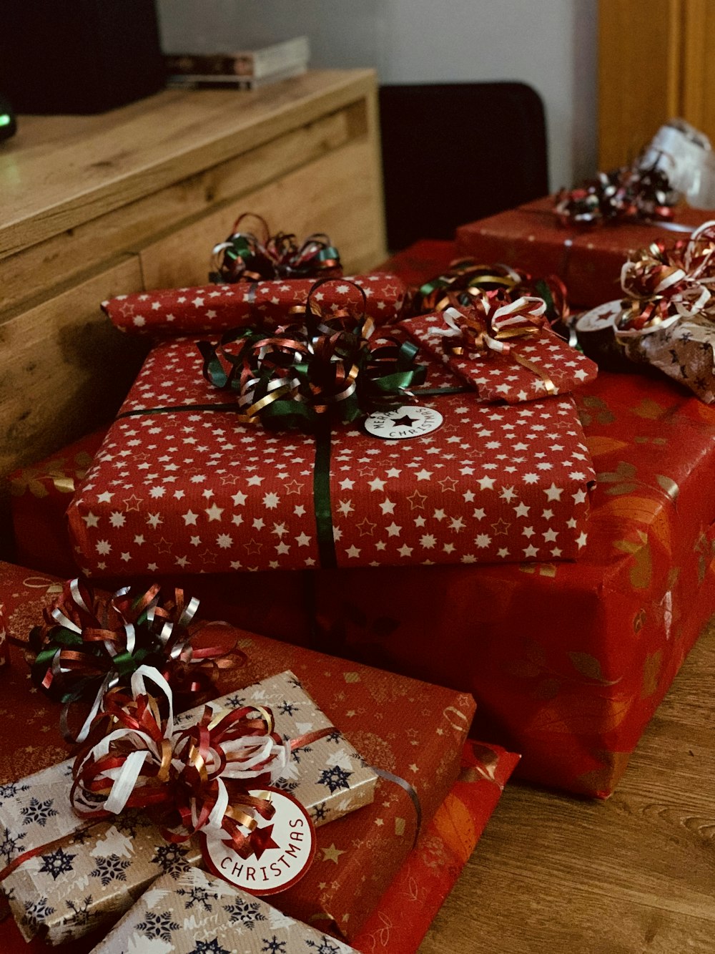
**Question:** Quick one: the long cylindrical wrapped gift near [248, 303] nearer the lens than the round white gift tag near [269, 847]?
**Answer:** Nope.

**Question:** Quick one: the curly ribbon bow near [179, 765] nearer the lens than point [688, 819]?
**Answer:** Yep.

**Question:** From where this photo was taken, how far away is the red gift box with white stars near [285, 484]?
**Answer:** ~101.5 cm.

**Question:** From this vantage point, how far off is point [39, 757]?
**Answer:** ~96.2 cm.

